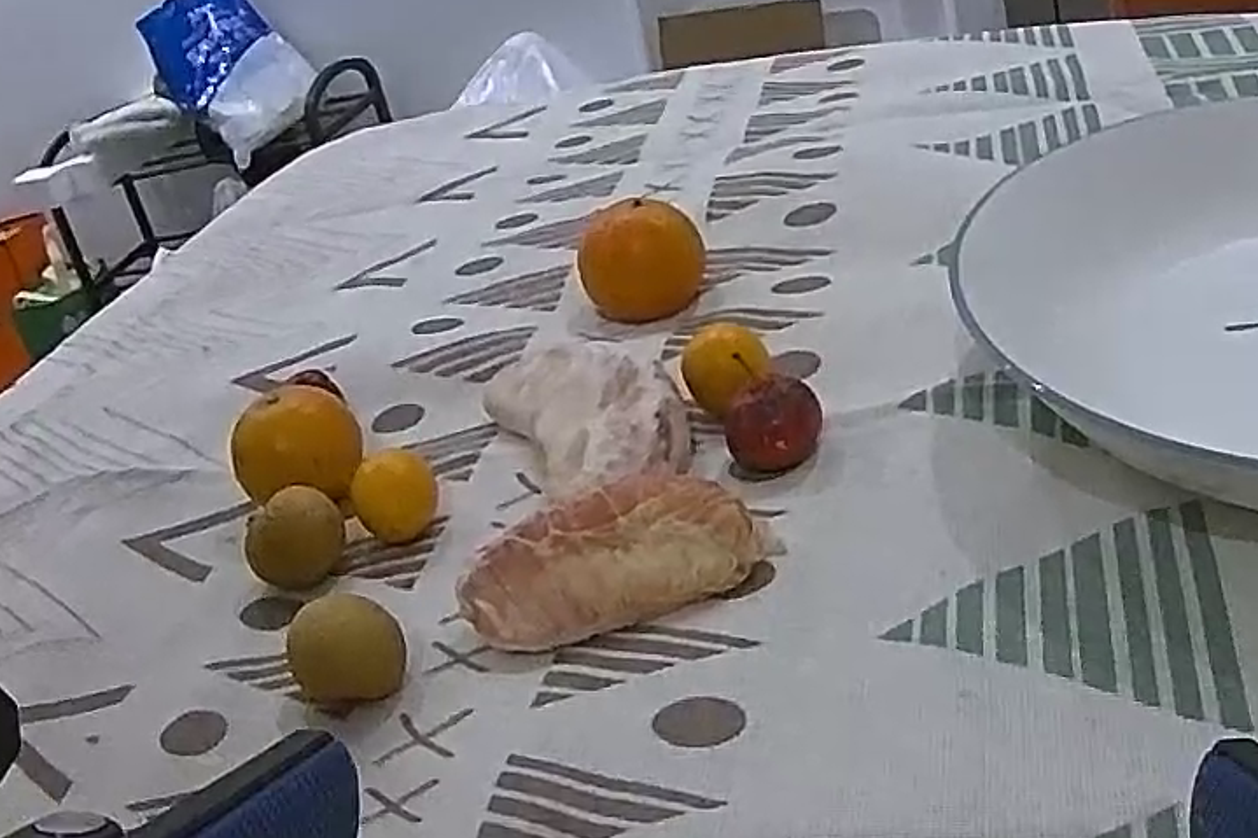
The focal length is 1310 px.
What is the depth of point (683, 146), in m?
0.56
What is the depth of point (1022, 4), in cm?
175.6
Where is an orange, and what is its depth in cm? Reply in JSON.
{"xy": [637, 259], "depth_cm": 41.3}
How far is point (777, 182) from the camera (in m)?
0.47
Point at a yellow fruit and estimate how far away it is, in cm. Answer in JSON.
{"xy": [296, 434], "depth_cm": 35.5}
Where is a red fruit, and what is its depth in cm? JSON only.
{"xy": [774, 425], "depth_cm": 33.2}
